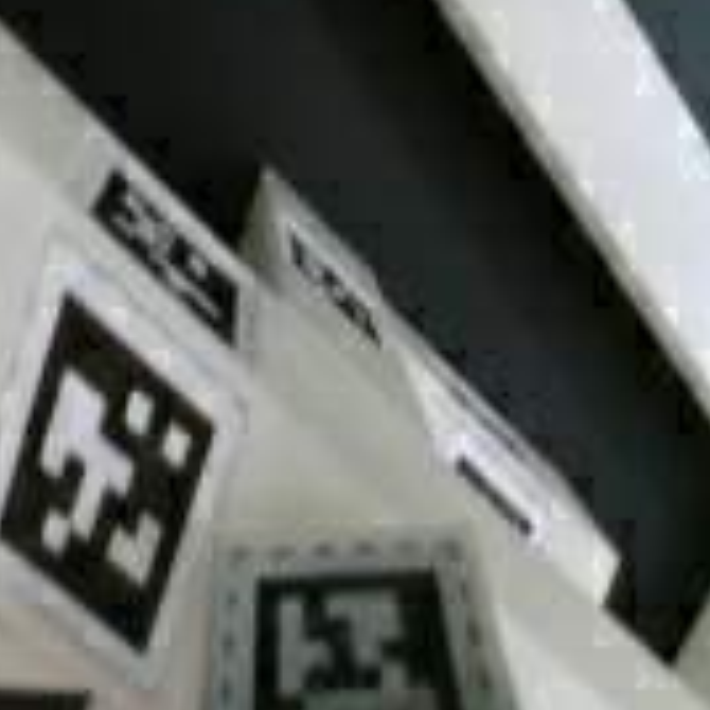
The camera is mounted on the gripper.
The straight-line distance between the surface at <373, 590> and the surface at <389, 500> is 2.5 cm.
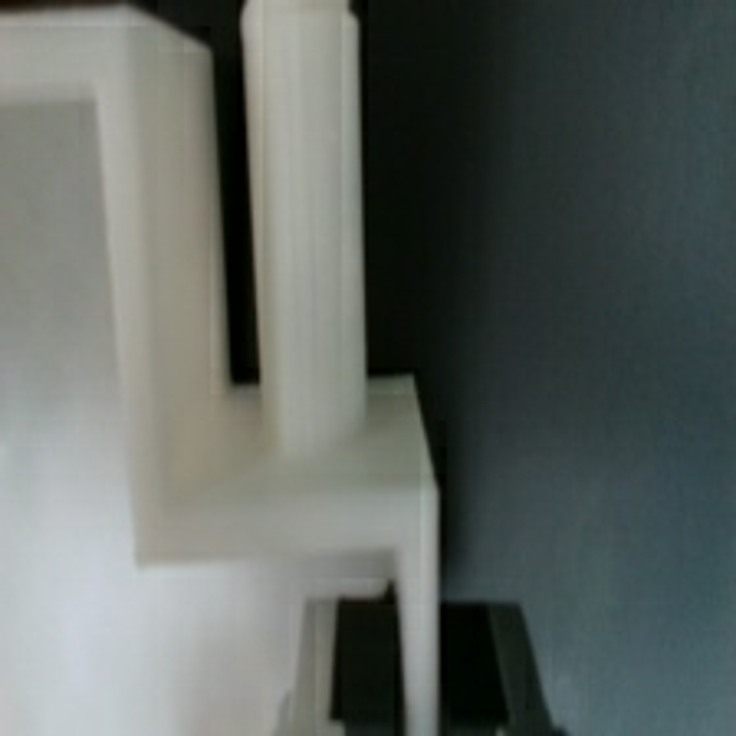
The straight-line distance between the surface at <441, 119> and the surface at <507, 517> is 4.0 cm.
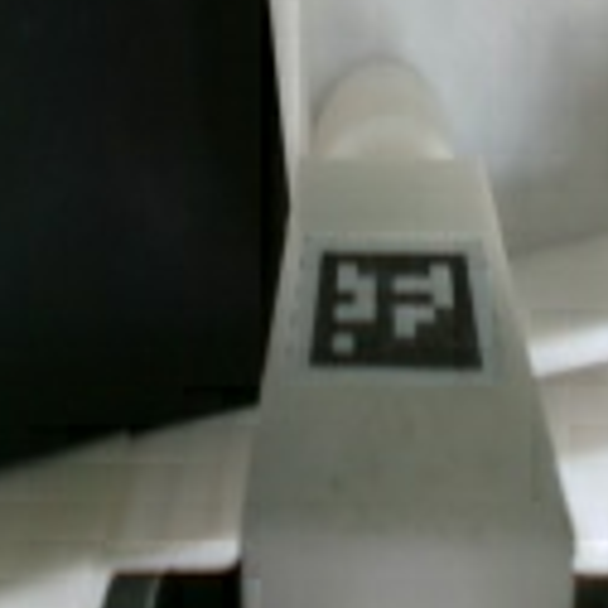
The straight-line distance between the surface at <533, 528> and the surface at <79, 398> is 13.0 cm.
